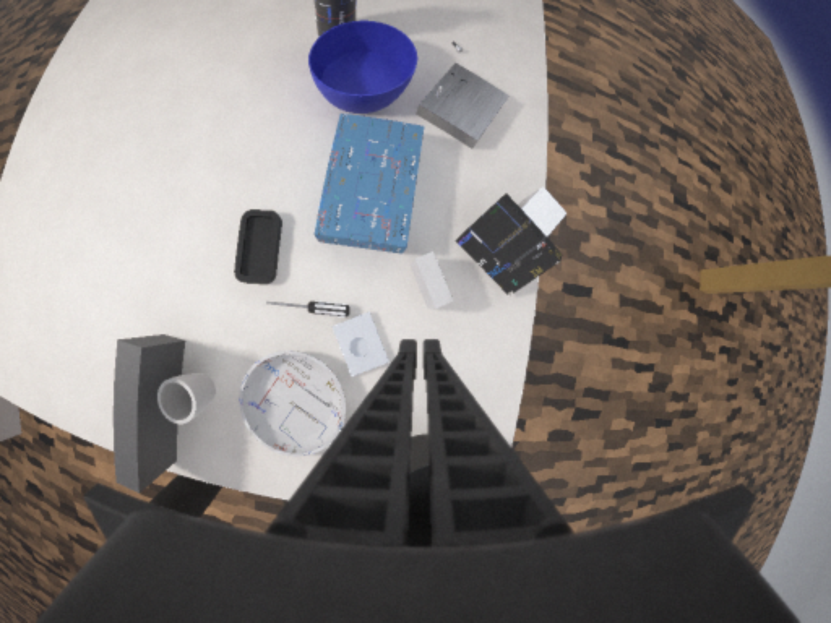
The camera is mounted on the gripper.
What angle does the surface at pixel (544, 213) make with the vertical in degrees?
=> 90°
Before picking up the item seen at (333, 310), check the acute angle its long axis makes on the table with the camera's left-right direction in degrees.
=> 6°
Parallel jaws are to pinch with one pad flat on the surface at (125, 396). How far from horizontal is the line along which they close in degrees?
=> 90°
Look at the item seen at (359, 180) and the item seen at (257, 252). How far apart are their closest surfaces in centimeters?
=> 5.2 cm
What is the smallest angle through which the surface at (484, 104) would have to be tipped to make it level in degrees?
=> 0°
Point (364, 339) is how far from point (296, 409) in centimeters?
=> 13.0 cm
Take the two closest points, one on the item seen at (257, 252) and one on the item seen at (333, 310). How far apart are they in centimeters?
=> 2.2 cm
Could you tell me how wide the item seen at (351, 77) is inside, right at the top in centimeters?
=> 14.3 cm
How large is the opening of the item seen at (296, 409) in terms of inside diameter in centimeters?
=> 13.0 cm
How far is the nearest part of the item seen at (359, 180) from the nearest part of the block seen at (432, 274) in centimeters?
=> 1.6 cm
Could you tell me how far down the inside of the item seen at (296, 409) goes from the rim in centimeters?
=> 2.3 cm
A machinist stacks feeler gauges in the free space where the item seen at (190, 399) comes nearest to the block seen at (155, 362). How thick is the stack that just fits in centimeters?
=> 0.7 cm
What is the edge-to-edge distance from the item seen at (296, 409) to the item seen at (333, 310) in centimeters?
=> 5.0 cm
